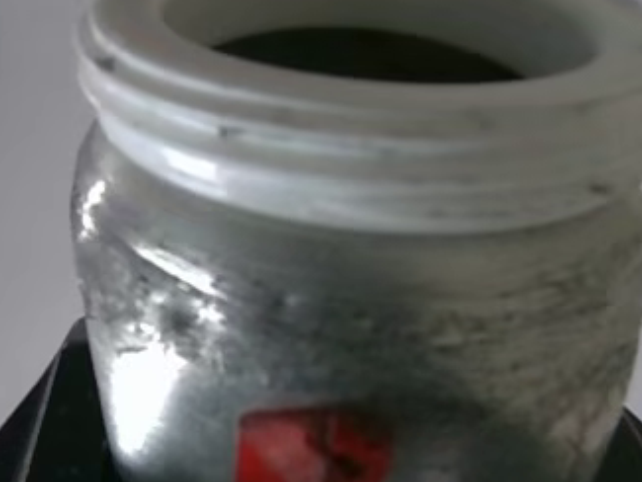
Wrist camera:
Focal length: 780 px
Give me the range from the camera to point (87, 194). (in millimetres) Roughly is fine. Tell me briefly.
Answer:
Close to 60 millimetres.
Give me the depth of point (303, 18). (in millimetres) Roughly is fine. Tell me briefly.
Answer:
Maybe 69 millimetres.
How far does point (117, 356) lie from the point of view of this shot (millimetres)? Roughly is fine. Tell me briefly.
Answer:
Estimated at 59 millimetres.
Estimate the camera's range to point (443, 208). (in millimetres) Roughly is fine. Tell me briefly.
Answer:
Its depth is about 53 millimetres.
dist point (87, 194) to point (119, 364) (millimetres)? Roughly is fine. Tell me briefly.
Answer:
~14 millimetres
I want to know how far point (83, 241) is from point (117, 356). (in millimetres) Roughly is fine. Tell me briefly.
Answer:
Roughly 10 millimetres.
